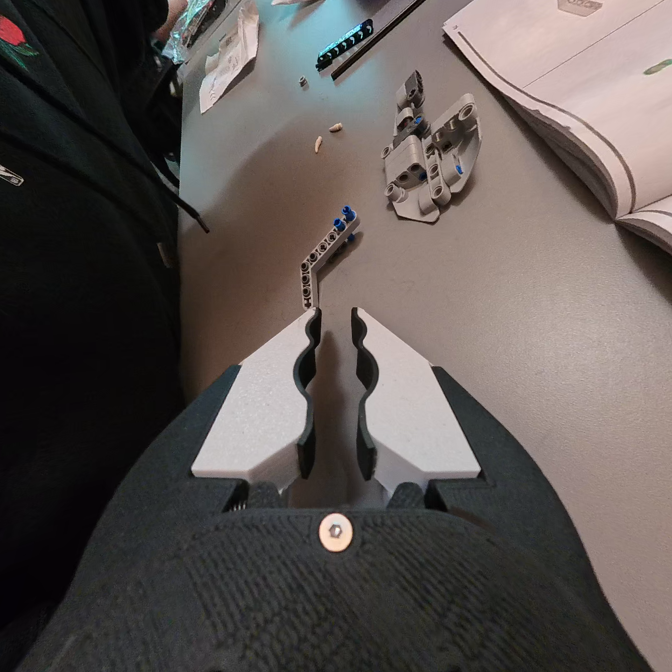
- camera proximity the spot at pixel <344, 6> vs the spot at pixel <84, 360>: The spot at pixel <84, 360>
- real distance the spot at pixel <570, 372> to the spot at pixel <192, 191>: 15 inches
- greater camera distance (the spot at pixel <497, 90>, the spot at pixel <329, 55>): The spot at pixel <329, 55>
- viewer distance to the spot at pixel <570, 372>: 4 inches
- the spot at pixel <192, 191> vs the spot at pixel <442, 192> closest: The spot at pixel <442, 192>
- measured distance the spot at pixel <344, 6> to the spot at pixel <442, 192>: 12 inches
